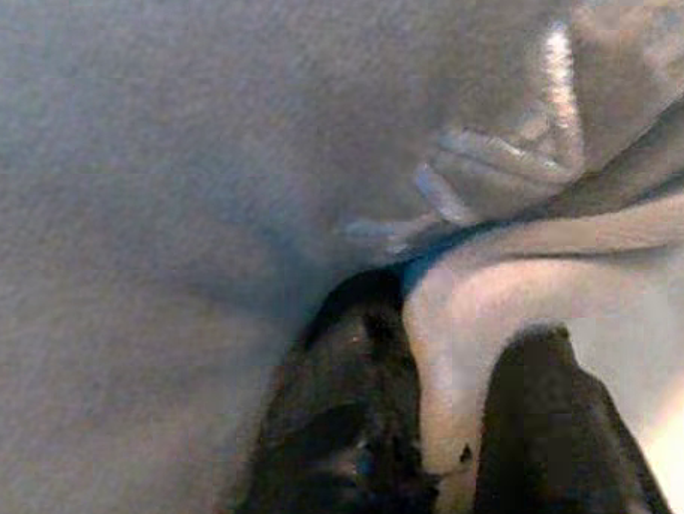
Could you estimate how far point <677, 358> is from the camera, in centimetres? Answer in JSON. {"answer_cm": 20.3}
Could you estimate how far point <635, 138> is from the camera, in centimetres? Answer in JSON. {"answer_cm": 6.6}
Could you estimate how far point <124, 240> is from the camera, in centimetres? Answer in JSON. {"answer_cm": 6.3}
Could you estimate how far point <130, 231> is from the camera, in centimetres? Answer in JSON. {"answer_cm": 6.3}
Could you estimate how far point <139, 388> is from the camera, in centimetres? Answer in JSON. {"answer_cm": 7.1}
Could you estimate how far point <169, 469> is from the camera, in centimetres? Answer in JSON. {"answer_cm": 7.6}
